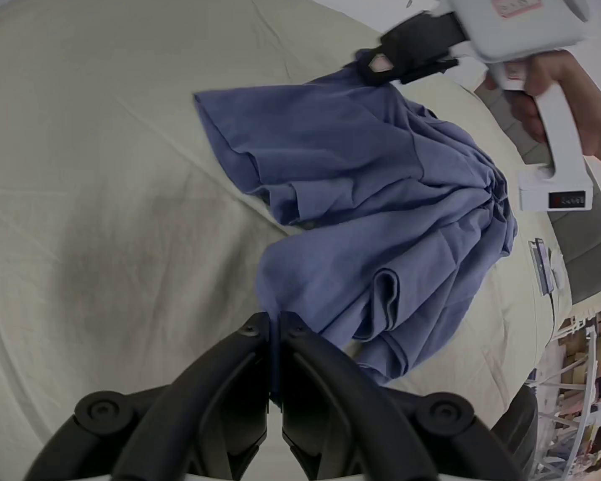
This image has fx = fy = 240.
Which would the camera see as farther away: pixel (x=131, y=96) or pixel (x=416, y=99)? pixel (x=416, y=99)
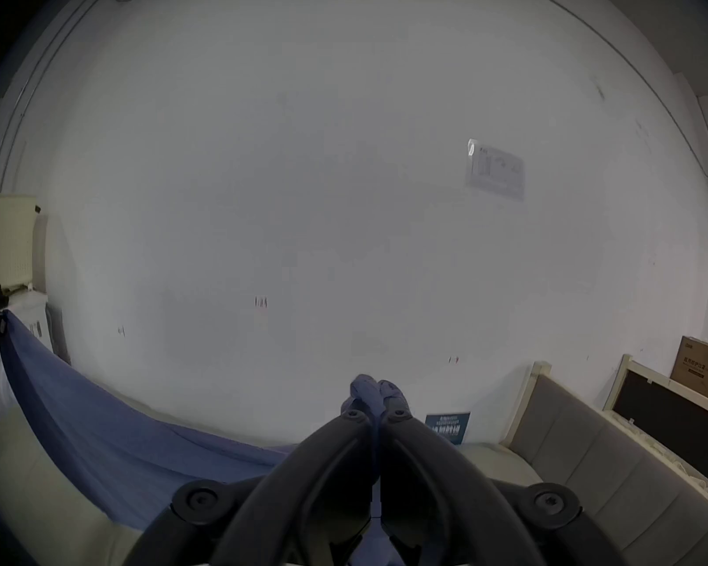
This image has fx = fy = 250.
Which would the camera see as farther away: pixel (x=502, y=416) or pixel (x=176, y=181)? pixel (x=502, y=416)
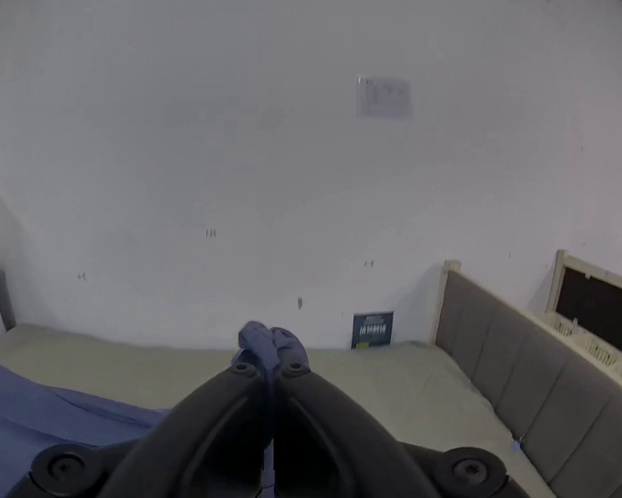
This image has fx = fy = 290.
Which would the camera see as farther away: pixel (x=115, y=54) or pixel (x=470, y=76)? pixel (x=470, y=76)
